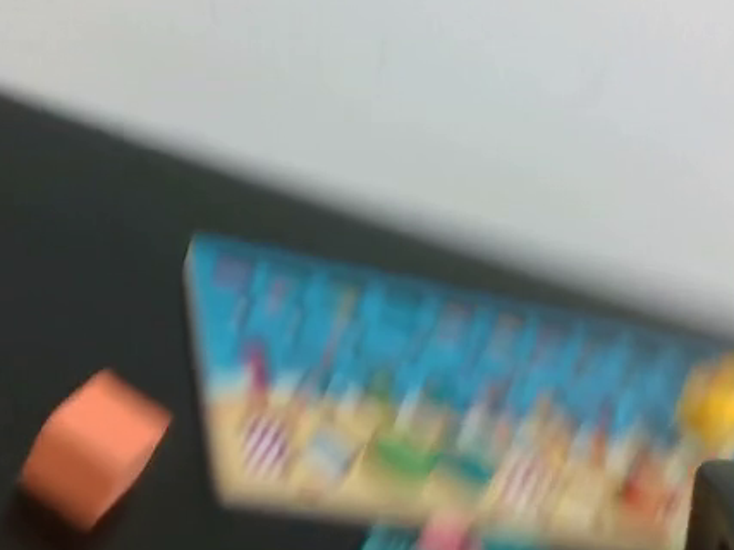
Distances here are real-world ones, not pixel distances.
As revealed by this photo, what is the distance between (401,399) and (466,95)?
10.02 inches

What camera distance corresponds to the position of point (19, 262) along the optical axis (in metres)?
0.517

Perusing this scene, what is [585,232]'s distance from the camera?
79.9cm

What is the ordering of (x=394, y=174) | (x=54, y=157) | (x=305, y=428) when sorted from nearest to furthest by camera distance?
1. (x=305, y=428)
2. (x=54, y=157)
3. (x=394, y=174)

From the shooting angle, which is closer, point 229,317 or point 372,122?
point 229,317

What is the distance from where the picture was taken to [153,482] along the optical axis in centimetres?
43.6

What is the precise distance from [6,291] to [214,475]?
0.447 feet

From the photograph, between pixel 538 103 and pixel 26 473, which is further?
pixel 538 103

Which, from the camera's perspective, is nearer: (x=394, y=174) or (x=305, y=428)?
(x=305, y=428)

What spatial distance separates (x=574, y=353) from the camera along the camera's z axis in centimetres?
68.0

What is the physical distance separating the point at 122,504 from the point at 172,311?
136 mm

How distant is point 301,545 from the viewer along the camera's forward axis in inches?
17.44

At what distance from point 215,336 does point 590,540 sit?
215 mm

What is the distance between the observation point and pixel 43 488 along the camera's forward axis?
402 mm

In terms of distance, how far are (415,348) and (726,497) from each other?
0.497 metres

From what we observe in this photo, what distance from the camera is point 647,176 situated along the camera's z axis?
77.9cm

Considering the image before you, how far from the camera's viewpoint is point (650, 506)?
0.575 metres

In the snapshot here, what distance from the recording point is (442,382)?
583 millimetres

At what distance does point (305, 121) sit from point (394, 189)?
3.39 inches

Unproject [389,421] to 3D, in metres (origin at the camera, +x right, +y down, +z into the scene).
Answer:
(0.011, 0.075, 0.535)

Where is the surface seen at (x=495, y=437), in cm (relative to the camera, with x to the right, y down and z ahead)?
(6.9, 8.7, 56.2)

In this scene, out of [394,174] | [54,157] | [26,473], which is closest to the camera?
[26,473]

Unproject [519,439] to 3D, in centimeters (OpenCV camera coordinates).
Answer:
(8.3, 9.0, 57.1)
